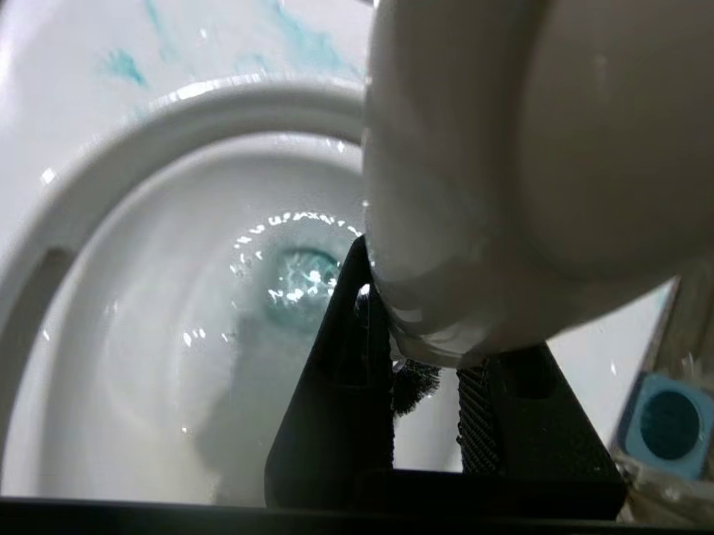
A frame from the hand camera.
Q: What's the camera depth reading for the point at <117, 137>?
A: Maybe 9.4 inches.
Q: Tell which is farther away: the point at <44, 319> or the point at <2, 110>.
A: It would be the point at <44, 319>.
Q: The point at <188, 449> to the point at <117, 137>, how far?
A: Roughly 9.4 inches.
